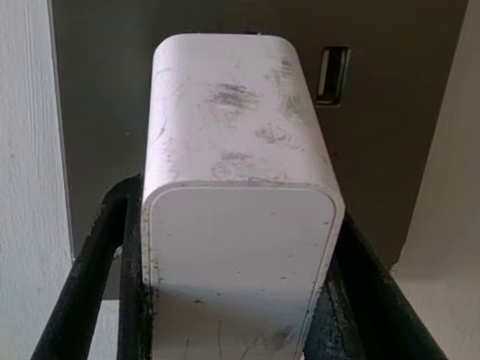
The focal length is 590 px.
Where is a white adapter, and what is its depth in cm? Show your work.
Position in the image: (242, 211)
Edges: (141, 214), (343, 217)
Size in pixels = sqrt((343 - 141)**2 + (217 - 214)**2) = 202 px
Physical size ~ 3.1 cm
Depth = focal length * physical size / size in pixels = 590 * 3.1 / 202 = 9.1 cm
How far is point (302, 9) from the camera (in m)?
0.123
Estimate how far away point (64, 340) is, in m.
0.084
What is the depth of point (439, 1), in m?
0.123
